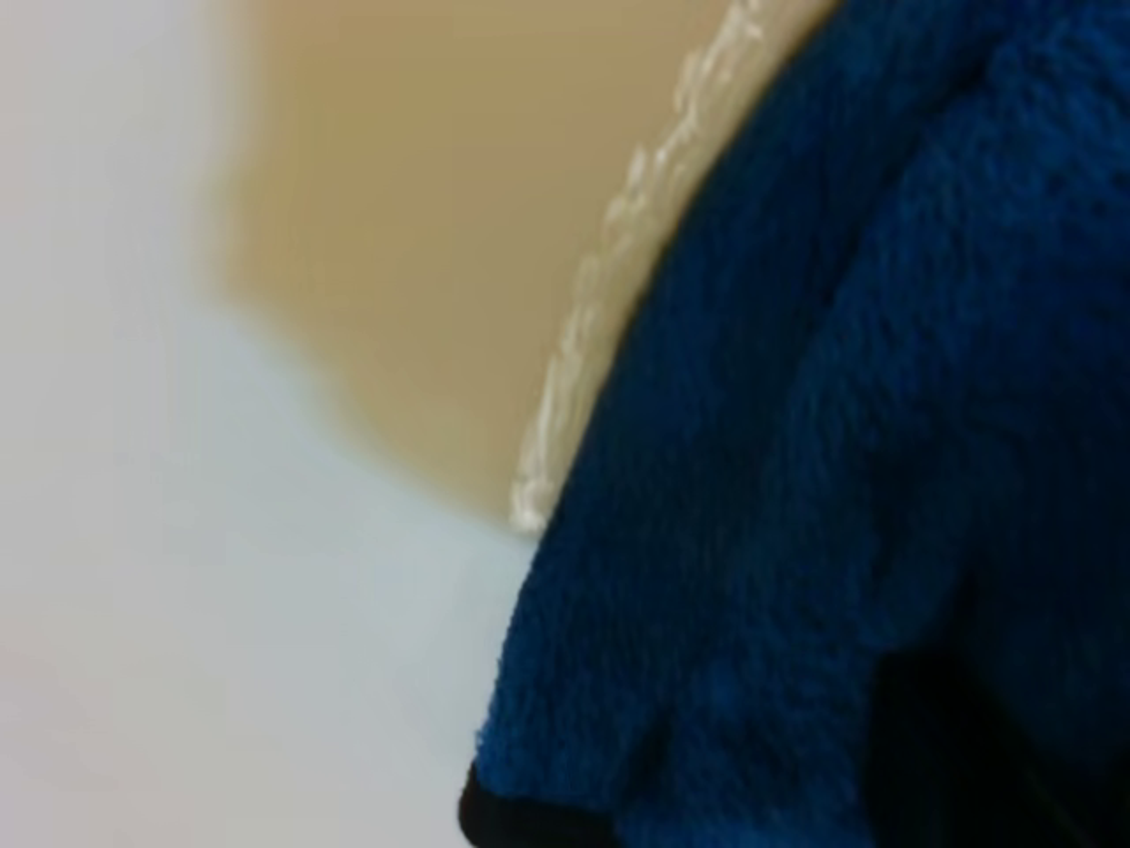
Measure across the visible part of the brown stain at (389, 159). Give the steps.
Real span ≈ 3.9 cm
Edges: (255, 101), (584, 244)
Span in pixels = sqrt((584 - 255)^2 + (244 - 101)^2) = 359 px
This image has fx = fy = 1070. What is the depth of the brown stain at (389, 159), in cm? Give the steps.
Distance from the camera = focal length * real span / span in pixels = 1070 * 3.9 / 359 = 11.6 cm
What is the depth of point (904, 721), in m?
0.11
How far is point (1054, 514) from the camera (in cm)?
11.5
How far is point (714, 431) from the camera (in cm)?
12.4
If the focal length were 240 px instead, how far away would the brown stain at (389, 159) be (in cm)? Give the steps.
Distance from the camera = focal length * real span / span in pixels = 240 * 3.9 / 359 = 2.6 cm
